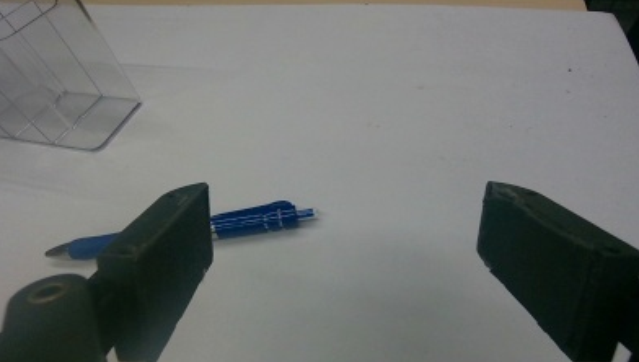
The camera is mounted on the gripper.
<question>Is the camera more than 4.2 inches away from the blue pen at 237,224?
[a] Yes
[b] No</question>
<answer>a</answer>
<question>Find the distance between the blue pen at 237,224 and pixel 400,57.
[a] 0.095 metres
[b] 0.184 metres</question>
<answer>b</answer>
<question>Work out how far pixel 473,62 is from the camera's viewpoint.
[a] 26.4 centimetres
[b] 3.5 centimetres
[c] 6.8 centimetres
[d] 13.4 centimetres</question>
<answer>a</answer>
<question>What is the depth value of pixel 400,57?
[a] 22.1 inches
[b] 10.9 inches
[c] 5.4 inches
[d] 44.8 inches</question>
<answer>b</answer>
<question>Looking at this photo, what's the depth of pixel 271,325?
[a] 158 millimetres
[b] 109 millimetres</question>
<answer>a</answer>
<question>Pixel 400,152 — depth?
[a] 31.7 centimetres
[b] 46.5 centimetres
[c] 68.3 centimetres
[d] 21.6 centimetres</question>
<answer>d</answer>
